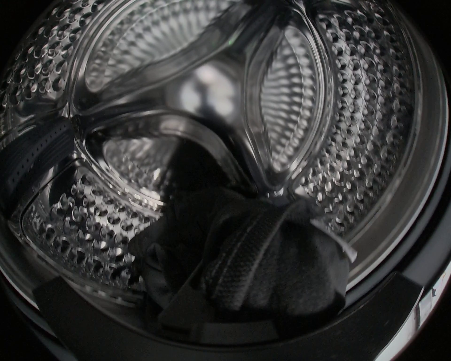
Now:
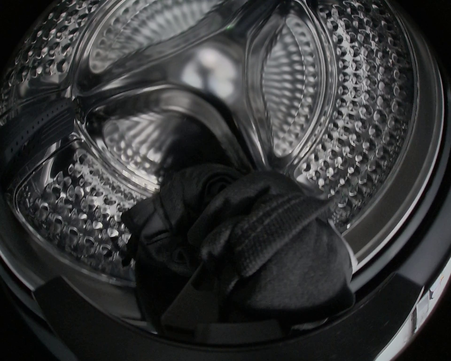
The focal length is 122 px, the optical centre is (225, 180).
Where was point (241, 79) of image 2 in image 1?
[239, 96]
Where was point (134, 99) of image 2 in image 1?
[134, 121]
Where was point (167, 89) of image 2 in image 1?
[165, 114]
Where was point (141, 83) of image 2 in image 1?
[141, 104]
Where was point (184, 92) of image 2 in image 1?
[183, 117]
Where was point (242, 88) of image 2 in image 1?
[241, 105]
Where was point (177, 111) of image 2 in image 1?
[176, 134]
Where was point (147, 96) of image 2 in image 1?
[147, 119]
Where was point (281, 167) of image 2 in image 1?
[280, 181]
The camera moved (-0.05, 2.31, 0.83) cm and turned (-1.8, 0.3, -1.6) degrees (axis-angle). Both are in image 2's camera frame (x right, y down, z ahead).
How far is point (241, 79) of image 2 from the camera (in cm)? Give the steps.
Same point in image 1: (239, 96)
Lens distortion: too large to triangulate
Depth by eye ≈ 13.6 cm
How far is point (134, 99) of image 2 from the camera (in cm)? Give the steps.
Same point in image 1: (134, 121)
Lens distortion: too large to triangulate
Depth by eye ≈ 13.1 cm
